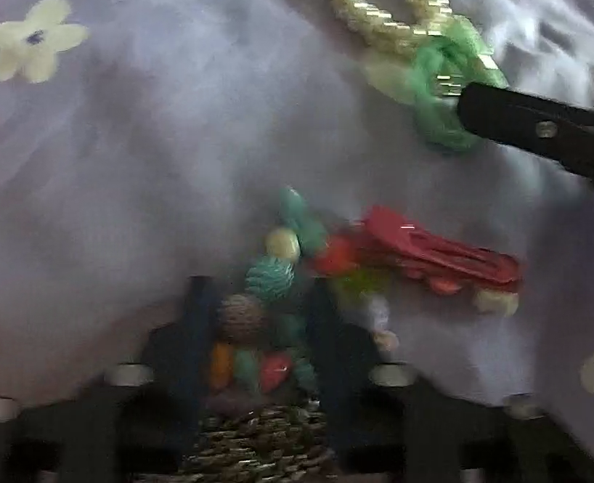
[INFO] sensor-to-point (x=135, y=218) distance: 127 millimetres.
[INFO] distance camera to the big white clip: Not in this picture.
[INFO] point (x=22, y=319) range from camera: 109 millimetres.
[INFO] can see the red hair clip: Yes.
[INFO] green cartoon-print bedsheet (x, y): No green cartoon-print bedsheet in view.
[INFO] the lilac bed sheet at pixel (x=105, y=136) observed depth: 132 millimetres.
